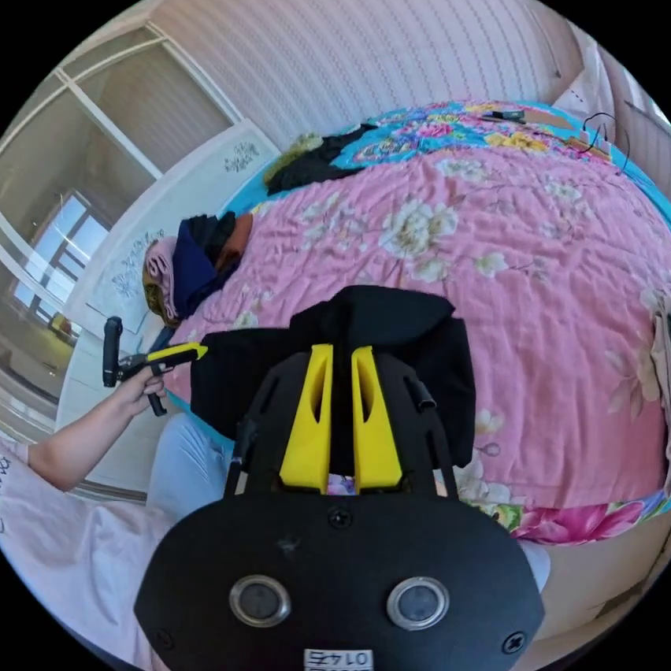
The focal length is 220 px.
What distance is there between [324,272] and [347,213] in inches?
7.45

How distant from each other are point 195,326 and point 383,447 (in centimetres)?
66.6

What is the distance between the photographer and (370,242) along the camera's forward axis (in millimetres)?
402

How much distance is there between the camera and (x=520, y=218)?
26.3cm

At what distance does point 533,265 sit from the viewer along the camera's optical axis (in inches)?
8.72

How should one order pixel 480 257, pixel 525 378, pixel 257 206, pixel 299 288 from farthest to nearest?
pixel 257 206 → pixel 299 288 → pixel 480 257 → pixel 525 378

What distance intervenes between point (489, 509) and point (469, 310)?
233mm

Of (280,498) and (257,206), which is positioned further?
(257,206)

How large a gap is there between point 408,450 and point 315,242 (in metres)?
0.494

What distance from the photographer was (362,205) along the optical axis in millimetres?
471

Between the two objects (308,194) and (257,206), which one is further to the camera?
(257,206)

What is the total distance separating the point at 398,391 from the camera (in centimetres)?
8.4

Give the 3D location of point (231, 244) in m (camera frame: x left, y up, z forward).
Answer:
(0.317, 0.279, 0.605)

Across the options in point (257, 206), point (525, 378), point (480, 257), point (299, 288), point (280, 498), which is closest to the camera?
point (280, 498)

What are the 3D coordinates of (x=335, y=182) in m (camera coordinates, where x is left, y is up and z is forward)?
(0.005, 0.490, 0.615)

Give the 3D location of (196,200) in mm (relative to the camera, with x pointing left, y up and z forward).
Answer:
(820, 798, 1019)

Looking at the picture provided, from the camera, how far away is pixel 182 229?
574mm

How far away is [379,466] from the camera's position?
0.194 ft

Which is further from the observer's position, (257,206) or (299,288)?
(257,206)

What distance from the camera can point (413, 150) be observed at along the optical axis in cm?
53.6

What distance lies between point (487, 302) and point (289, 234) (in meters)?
0.507

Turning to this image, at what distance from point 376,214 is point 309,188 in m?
0.388

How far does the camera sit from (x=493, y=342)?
214 mm
